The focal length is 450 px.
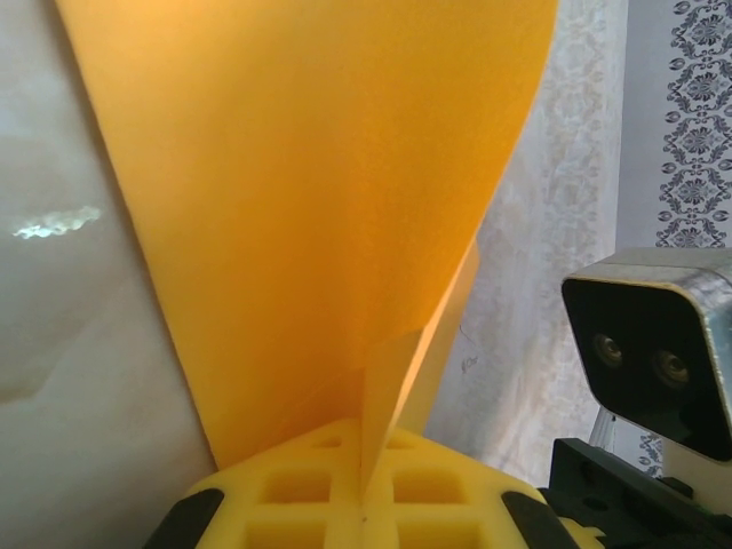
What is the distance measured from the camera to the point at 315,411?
3.50 inches

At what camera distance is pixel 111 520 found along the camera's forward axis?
6.2 centimetres

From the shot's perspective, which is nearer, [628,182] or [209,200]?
[209,200]

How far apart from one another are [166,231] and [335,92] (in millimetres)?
38

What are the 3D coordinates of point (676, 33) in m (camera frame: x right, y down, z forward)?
(0.372, -0.286, 0.521)

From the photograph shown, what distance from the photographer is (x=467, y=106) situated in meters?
0.081

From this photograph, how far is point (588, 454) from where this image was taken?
0.403ft

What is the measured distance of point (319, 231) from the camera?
0.269 ft

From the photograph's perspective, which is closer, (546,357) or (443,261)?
(443,261)

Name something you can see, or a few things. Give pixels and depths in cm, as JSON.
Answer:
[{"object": "folded paper", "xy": [321, 206], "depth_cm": 8.1}]

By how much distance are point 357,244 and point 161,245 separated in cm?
3.5

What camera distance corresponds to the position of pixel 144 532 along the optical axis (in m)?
0.066

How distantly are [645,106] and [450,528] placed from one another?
0.645 m

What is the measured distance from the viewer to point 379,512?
2.28 inches

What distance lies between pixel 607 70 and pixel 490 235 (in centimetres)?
30.4

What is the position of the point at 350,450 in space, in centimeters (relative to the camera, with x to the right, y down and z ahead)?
(-0.1, 2.9, 7.6)

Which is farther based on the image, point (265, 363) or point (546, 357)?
point (546, 357)

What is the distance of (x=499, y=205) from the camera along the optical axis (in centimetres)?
18.0
